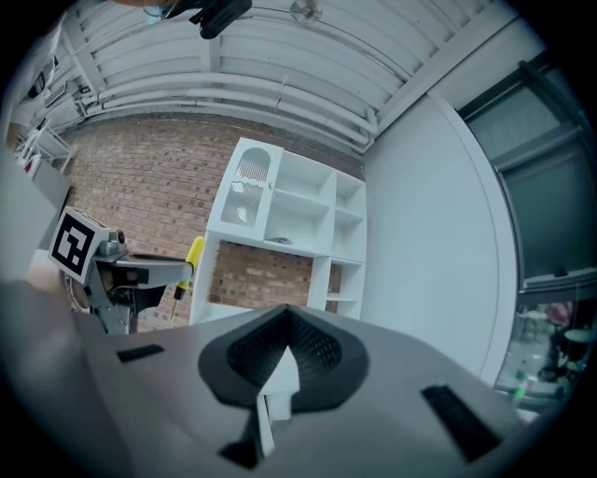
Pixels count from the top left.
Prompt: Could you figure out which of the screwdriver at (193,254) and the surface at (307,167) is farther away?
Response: The surface at (307,167)

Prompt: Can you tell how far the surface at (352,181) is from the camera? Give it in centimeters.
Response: 102.9cm

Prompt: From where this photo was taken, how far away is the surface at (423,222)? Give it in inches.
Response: 30.5in

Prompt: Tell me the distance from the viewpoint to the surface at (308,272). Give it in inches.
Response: 42.6in

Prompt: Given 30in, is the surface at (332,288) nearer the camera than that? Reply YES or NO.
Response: NO

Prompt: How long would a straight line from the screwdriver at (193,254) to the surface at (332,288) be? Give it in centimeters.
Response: 109.1cm

